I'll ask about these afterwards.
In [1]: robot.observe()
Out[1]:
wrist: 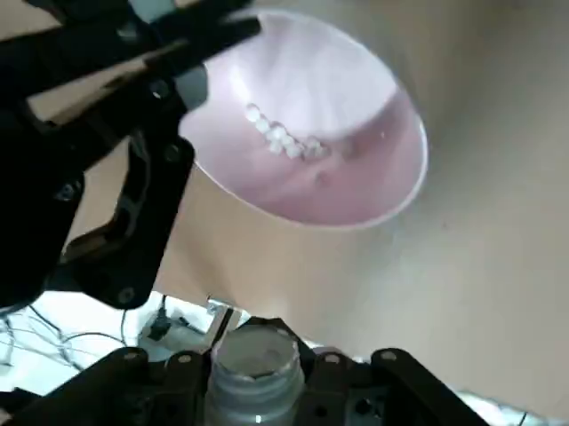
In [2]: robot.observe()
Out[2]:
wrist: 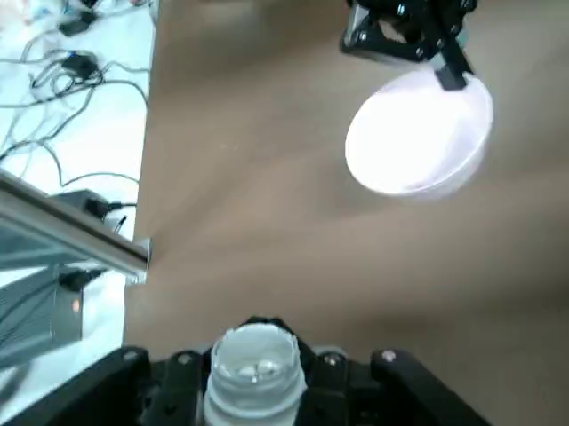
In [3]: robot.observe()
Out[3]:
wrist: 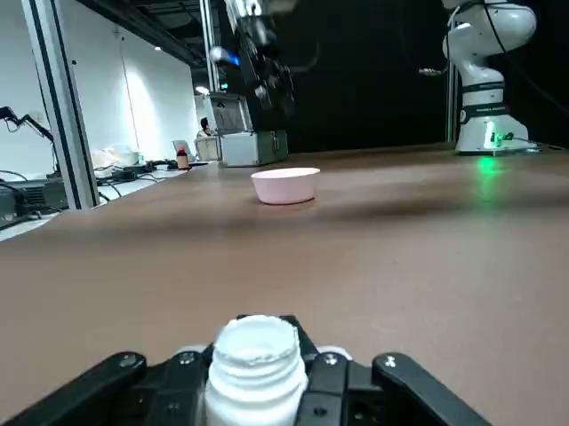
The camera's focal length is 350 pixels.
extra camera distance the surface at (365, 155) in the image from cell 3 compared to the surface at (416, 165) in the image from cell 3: 38 cm.
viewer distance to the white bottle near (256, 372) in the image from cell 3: 10 cm.
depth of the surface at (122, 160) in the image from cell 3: 152 cm.
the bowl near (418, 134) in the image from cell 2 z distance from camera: 34 cm.
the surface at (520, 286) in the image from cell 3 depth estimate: 24 cm.
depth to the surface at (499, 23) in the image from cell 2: 56 cm.
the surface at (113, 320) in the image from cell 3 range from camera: 24 cm.
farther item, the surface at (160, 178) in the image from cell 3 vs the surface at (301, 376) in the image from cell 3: The surface at (160, 178) in the image from cell 3.
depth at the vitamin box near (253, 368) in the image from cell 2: 11 cm.
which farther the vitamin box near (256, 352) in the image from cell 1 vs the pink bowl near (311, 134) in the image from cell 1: The pink bowl.
